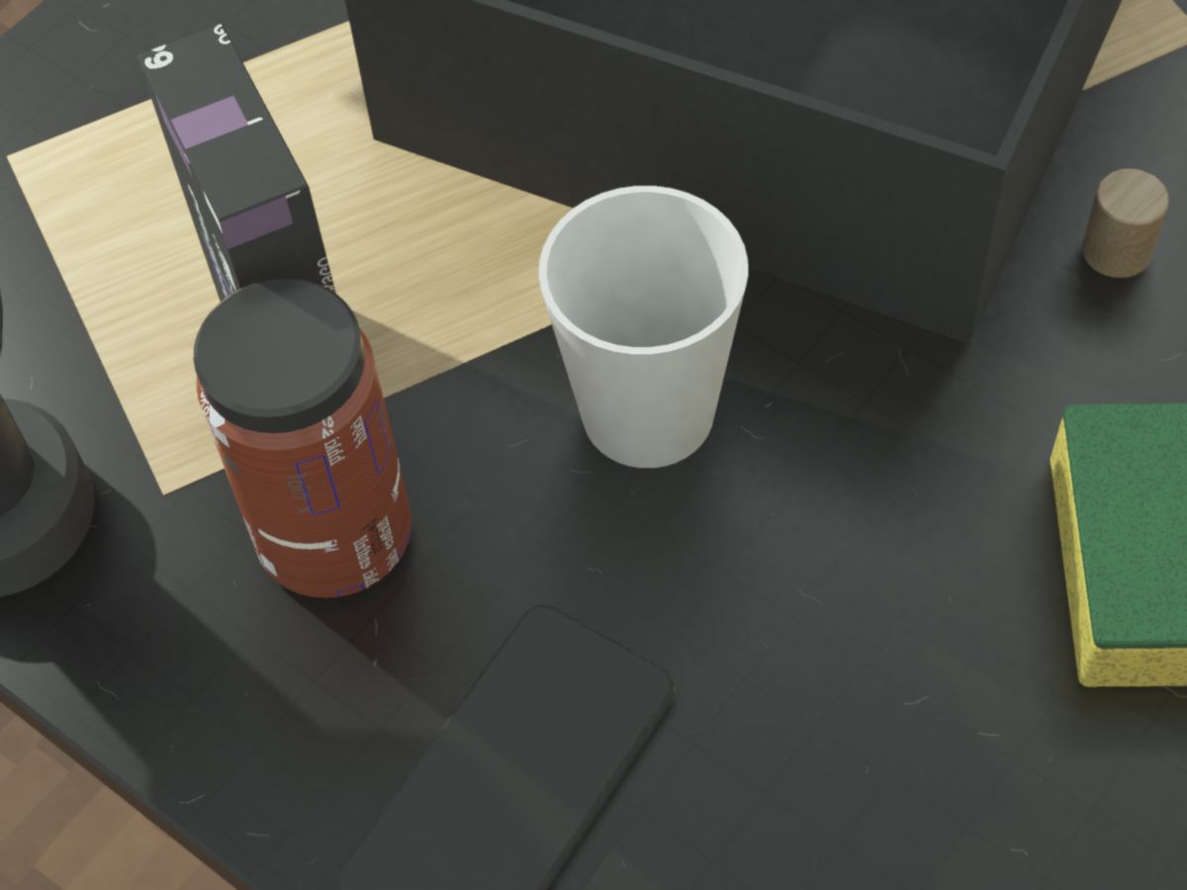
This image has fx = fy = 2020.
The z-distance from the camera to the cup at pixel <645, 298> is 85.9 cm.
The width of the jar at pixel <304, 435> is 6.4 cm.
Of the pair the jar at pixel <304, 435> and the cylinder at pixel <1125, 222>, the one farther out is the cylinder.
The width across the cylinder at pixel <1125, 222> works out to 3.0 cm.
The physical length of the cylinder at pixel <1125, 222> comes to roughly 4.9 cm.
